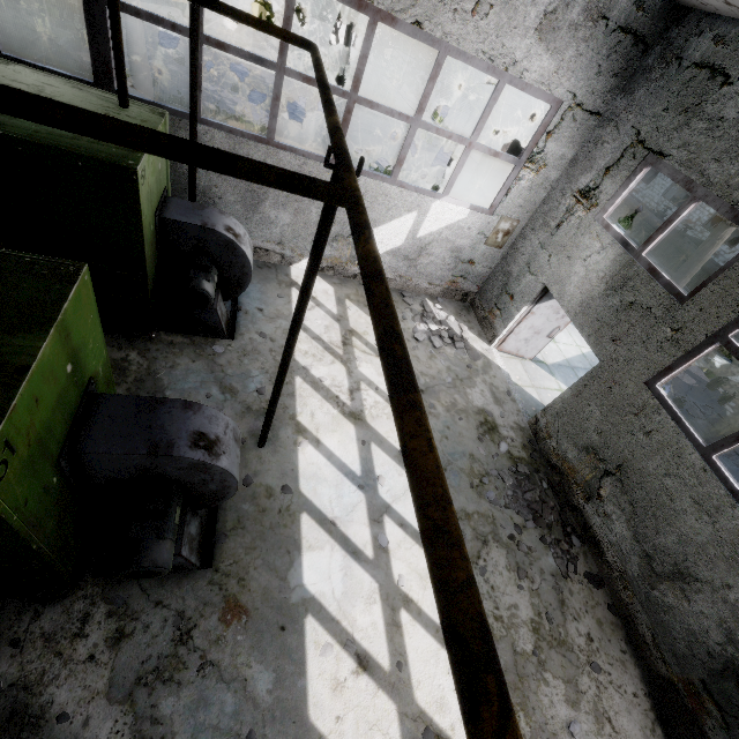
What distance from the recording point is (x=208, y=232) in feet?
19.7

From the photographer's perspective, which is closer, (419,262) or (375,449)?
(375,449)

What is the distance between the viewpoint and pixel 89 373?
362cm

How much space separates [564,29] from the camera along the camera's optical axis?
6.45 meters

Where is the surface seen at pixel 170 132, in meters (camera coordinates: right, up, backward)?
(-3.62, 4.31, -6.71)

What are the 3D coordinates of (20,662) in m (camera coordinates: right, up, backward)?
(-3.46, -2.90, -3.66)

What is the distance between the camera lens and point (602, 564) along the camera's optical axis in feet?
21.9

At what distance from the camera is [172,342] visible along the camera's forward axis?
6645 millimetres

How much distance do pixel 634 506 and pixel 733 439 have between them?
6.01ft

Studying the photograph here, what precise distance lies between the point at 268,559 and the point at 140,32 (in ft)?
44.0

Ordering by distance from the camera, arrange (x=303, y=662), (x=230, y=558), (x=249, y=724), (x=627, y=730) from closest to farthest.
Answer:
(x=249, y=724) → (x=303, y=662) → (x=230, y=558) → (x=627, y=730)

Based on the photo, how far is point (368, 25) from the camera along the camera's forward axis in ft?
19.8

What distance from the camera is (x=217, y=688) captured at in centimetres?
402

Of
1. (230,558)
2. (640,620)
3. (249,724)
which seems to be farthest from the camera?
(640,620)

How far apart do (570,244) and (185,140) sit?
8175 mm

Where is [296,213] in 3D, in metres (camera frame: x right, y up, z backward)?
(-1.63, 3.49, -8.23)

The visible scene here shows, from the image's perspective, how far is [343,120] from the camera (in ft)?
23.1

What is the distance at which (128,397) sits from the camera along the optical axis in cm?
372

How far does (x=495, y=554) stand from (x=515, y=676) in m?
1.57

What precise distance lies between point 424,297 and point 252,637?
340 inches

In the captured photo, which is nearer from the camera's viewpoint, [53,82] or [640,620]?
[53,82]

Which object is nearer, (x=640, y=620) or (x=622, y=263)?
(x=640, y=620)

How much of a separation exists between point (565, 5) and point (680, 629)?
1010 centimetres
